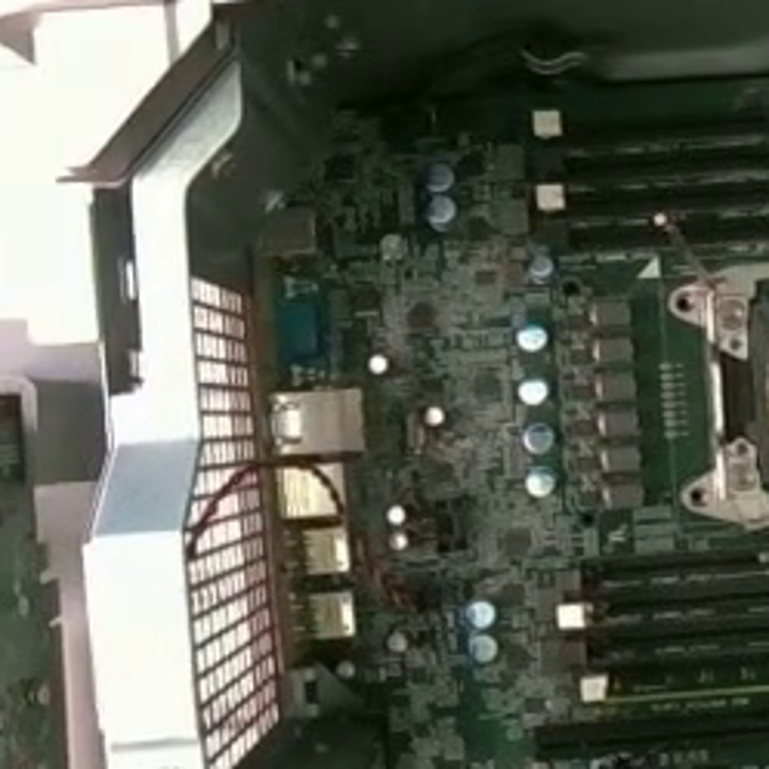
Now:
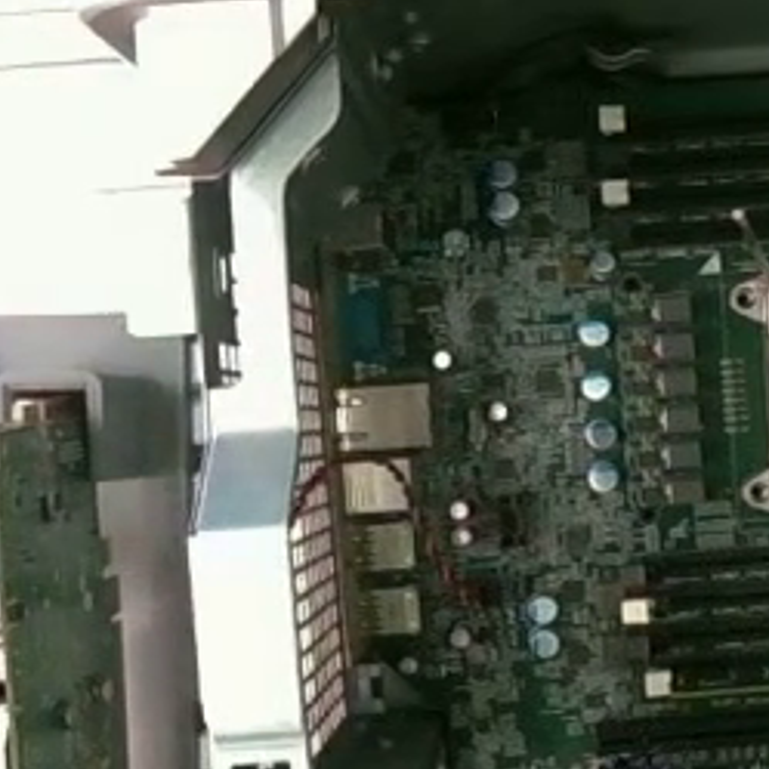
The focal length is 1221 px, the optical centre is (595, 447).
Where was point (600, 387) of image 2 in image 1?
[538, 392]
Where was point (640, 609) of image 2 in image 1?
[576, 614]
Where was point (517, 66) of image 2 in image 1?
[451, 70]
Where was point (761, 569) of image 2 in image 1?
[701, 573]
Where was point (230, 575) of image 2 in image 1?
[128, 582]
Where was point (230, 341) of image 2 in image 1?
[136, 347]
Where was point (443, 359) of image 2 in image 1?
[379, 364]
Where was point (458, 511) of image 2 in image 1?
[395, 515]
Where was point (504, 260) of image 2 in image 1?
[443, 264]
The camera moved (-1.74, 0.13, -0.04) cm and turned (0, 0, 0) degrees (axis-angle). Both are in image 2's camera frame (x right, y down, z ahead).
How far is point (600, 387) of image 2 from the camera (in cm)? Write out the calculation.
Match in image 1: (538, 392)
Lens distortion: small
Corrected for the turn = (538, 392) rotated by (0, 0, 0) degrees = (538, 392)
Parallax in x = 538 - 600 = -62 px
Pixels from centre = 538 - 595 = -57 px
Depth = (focal length * move right - pixels from centre * move ahead) / parallax = (1221 * (-1.74) - (-57) * (-0.04)) / (-62) = (-2124.54 - 2.28) / (-62) = -2126.82 / (-62) = 34.3 cm
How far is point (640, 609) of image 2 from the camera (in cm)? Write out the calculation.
Match in image 1: (576, 614)
Lens distortion: small
Corrected for the turn = (576, 614) rotated by (0, 0, 0) degrees = (576, 614)
Parallax in x = 576 - 640 = -64 px
Pixels from centre = 576 - 595 = -19 px
Depth = (focal length * move right - pixels from centre * move ahead) / parallax = (1221 * (-1.74) - (-19) * (-0.04)) / (-64) = (-2124.54 - 0.76) / (-64) = -2125.3 / (-64) = 33.2 cm
